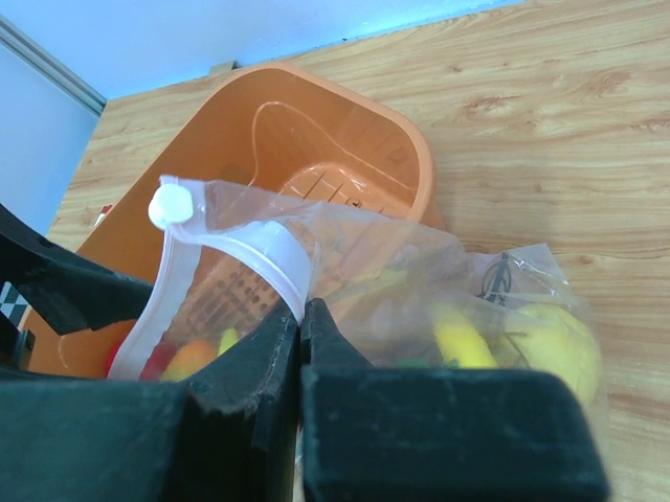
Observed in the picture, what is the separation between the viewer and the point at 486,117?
0.49 meters

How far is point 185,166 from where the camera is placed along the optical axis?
0.49 meters

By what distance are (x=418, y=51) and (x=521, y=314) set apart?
1.250ft

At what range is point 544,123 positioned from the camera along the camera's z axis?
0.46 metres

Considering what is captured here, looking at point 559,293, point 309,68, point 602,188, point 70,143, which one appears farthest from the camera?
point 70,143

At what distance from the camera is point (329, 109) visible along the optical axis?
0.40 m

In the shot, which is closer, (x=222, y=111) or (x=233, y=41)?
(x=222, y=111)

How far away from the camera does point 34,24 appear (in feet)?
2.47

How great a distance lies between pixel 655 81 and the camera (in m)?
0.43

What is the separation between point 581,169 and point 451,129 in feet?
0.47

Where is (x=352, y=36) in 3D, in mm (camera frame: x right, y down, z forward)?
(25, -318, 660)

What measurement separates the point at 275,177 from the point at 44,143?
0.57m

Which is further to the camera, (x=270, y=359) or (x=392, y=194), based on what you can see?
(x=392, y=194)

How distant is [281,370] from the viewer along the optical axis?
3.33 inches

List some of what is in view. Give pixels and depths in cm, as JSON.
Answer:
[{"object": "zipper", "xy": [270, 252], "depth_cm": 13.4}]

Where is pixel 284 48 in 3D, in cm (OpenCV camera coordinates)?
(-8.1, -32.2, 70.9)

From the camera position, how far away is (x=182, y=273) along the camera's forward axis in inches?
7.19

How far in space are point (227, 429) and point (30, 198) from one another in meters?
0.94
